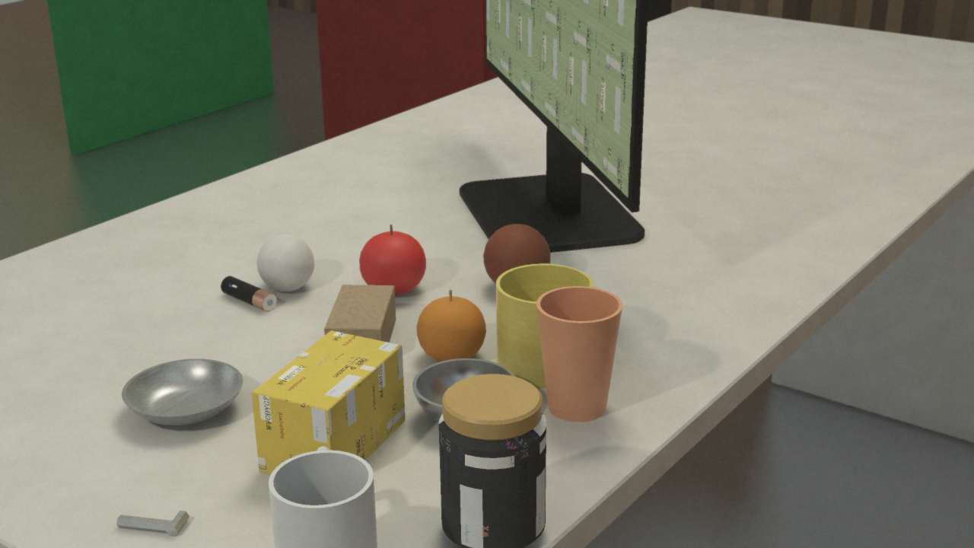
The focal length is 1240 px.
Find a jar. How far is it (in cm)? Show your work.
Pixel: (492, 462)
Edges: (440, 460), (545, 460)
Size in the image = 545 - 440 = 105 px
Real size ≈ 7.0 cm
Distance from the camera = focal length · real size / size in the image = 1240 · 7.0 / 105 = 82.7 cm
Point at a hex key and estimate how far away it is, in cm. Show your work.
Pixel: (154, 524)
Edges: (118, 527), (184, 523)
Size in the image = √((184 - 118)² + (527 - 523)²) = 66 px
Real size ≈ 4.8 cm
Distance from the camera = focal length · real size / size in the image = 1240 · 4.8 / 66 = 90.2 cm
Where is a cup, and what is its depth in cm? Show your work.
Pixel: (578, 349)
Edges: (579, 286), (579, 422)
Size in the image = 422 - 286 = 136 px
Real size ≈ 11.0 cm
Distance from the camera = focal length · real size / size in the image = 1240 · 11.0 / 136 = 100.3 cm
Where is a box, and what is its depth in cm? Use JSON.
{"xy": [330, 400], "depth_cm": 89.6}
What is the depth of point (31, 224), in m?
3.09
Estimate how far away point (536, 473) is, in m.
0.82
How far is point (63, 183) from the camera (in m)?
3.37
